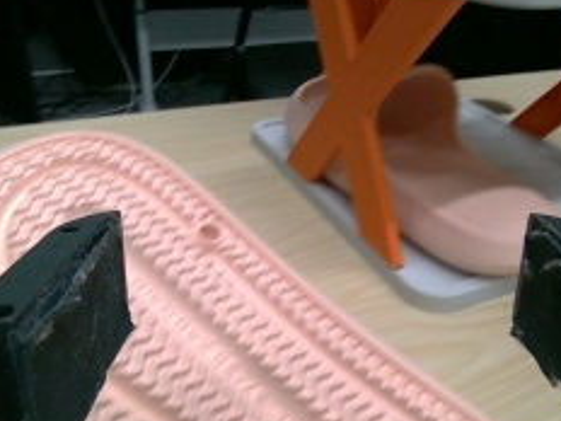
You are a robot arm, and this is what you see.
Could you tell me how far apart pixel (35,359) and pixel (15,52) really are, in inches? Return JSON.
Answer:
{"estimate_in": 66.6}
What's the distance to pixel (455,105) from the camera position, in inches? Return JSON.
Answer:
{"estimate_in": 15.0}
Is pixel (6,255) nearer the camera than pixel (378,320) is? Return JSON.
Answer:
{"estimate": true}
Could you check which is nearer to the camera, pixel (402,83) or pixel (15,52)? Return JSON.
Answer:
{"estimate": "pixel (402,83)"}
Tell me the distance between the camera and pixel (482,124). (in inches) Return JSON.
Answer:
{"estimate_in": 19.6}
How far off is pixel (35,359) from whoever took this picture, in inches? Return JSON.
Answer:
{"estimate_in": 2.6}
Using depth, how far is pixel (482,124) from pixel (402,83), in inches? Return JSON.
Answer:
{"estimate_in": 6.4}
